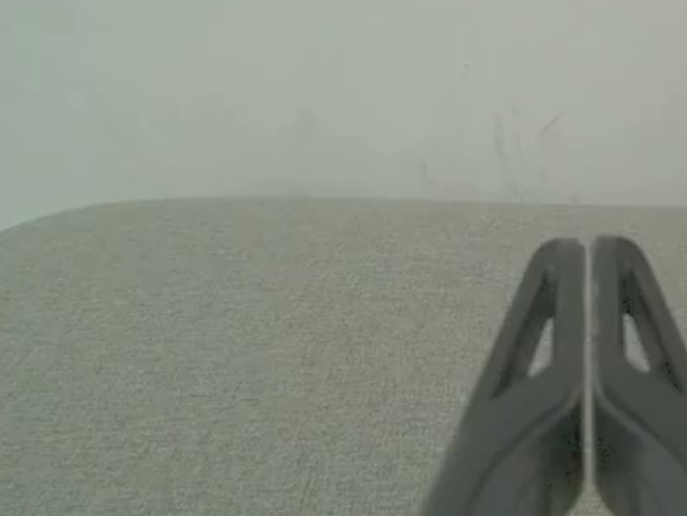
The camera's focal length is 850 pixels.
i need the depth for pixel column 154, row 352
Use a full sentence.

The z-distance from the camera to pixel column 154, row 352 is 40.5cm.

the camera and pixel column 443, row 212 more than 79cm apart? Return a boolean.

false

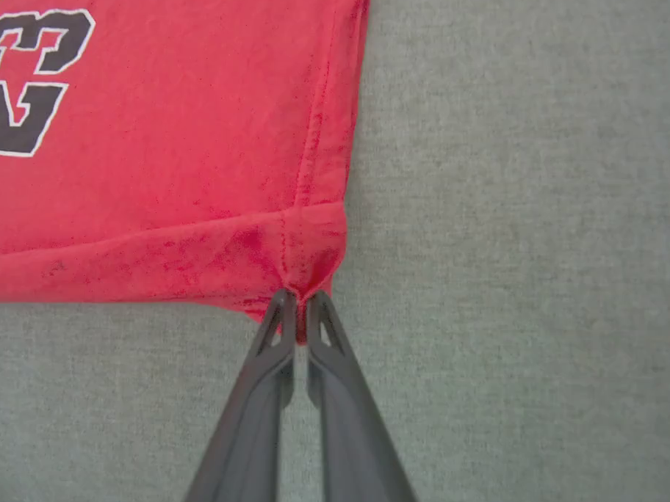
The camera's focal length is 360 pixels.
i need the depth for pixel column 432, row 230
Use a full sentence.

The z-distance from the camera to pixel column 432, row 230 is 14.3cm.

the camera and pixel column 165, row 207 more than 40cm apart? Return a boolean.

false

